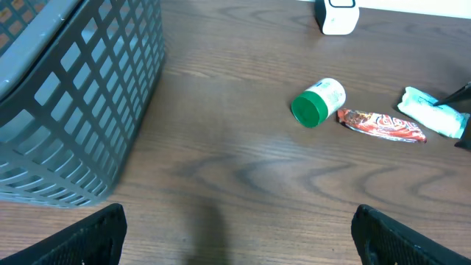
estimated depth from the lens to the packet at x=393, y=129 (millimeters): 459
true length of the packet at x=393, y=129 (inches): 6.8
